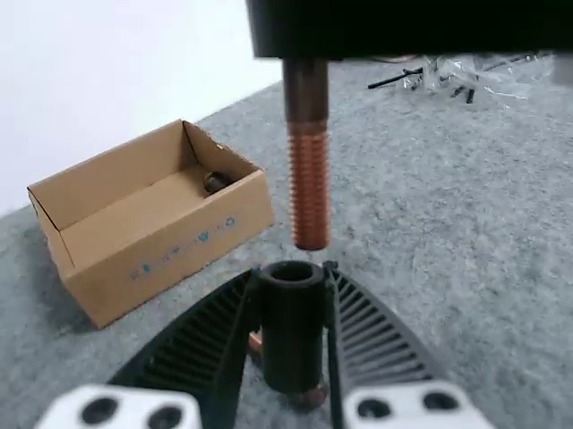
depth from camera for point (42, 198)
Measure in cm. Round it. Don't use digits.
thirty-five centimetres
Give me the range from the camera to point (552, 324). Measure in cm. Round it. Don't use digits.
twenty-two centimetres
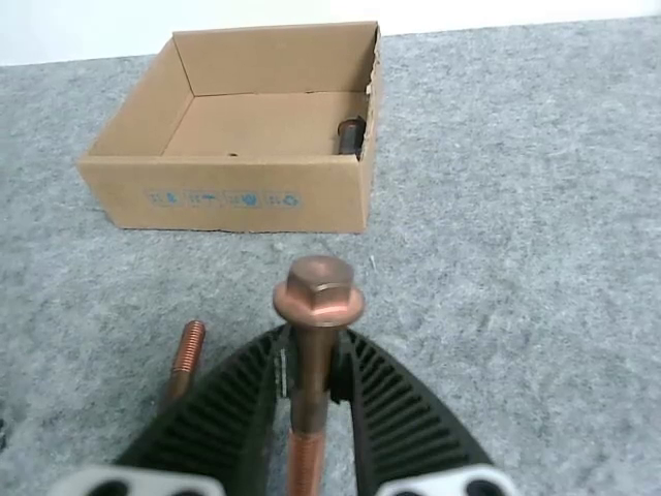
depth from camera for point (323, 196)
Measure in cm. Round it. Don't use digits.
twenty-four centimetres
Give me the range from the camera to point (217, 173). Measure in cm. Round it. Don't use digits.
twenty-four centimetres
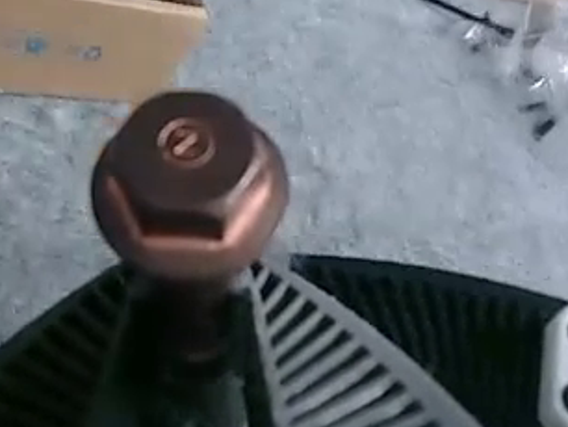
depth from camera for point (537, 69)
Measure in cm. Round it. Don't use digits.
fifty-one centimetres
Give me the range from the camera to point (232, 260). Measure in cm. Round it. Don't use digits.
ten centimetres
